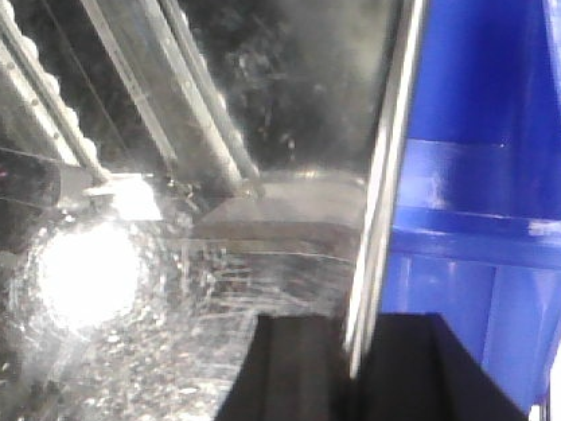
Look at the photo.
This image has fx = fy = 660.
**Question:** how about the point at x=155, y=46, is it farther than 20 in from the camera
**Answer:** no

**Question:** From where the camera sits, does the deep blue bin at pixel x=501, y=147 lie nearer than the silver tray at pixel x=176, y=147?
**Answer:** no

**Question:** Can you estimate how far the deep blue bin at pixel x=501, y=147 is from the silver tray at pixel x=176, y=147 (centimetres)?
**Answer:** Looks like 48.2 cm.

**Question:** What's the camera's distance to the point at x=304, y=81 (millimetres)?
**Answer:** Depth: 209 mm.

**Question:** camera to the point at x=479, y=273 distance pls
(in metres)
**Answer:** 0.302 m, roughly.

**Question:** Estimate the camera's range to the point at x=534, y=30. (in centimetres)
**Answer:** Maybe 51.9 cm.

